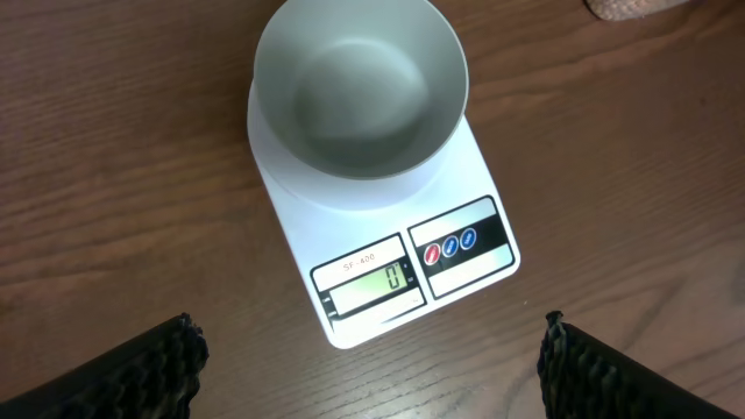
<question>Give the horizontal offset in the image from the fingertips to the white scale at column 402, row 239. Roughly is fine. Use a full sentence.</question>
<answer>Compared with the fingertips, the white scale at column 402, row 239 sits off to the side by 2 cm right.</answer>
<question>What's the depth to the white scale at column 402, row 239? Roughly is fine. Use a full sentence.</question>
<answer>The white scale at column 402, row 239 sits 26 cm from the camera.</answer>
